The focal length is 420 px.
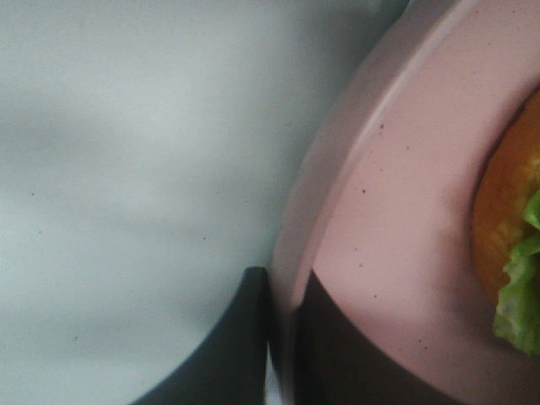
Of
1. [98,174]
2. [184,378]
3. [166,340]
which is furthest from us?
[166,340]

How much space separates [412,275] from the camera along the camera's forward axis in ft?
0.457

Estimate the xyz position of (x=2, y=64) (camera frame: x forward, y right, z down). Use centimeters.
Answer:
(15.1, -9.5, -4.4)

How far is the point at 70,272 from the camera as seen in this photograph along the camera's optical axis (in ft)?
0.605

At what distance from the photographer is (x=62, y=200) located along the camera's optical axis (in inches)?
6.89

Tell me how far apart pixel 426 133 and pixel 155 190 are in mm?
123

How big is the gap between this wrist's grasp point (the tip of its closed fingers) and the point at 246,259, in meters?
0.112

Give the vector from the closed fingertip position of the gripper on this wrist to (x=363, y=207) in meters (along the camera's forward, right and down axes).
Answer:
(0.002, 0.027, -0.026)

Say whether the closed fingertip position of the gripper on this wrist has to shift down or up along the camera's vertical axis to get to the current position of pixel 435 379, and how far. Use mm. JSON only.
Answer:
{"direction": "down", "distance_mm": 37}

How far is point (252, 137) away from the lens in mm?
211

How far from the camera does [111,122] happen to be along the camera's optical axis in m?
0.176

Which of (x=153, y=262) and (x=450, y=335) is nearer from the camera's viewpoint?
(x=450, y=335)

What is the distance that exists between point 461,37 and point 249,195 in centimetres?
13.2

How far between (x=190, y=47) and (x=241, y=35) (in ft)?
0.082

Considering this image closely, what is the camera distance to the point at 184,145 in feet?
0.638

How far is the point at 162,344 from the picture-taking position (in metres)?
0.221

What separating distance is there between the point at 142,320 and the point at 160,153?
0.276 ft

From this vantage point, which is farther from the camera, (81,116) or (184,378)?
(81,116)

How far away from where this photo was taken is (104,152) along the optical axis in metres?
0.178

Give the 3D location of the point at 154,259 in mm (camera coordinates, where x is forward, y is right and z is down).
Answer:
(203, -55, 35)

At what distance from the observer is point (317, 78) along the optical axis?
218mm

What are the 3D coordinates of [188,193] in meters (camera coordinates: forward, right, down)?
(0.202, -0.039, 0.003)

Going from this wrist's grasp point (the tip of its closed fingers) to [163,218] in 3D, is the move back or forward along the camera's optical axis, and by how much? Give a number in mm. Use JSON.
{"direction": "forward", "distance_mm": 79}

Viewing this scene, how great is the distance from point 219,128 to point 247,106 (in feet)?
0.058

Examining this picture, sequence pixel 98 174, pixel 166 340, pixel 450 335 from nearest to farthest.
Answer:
pixel 450 335
pixel 98 174
pixel 166 340

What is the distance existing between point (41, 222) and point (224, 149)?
0.276ft

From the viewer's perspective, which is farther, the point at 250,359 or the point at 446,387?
the point at 446,387
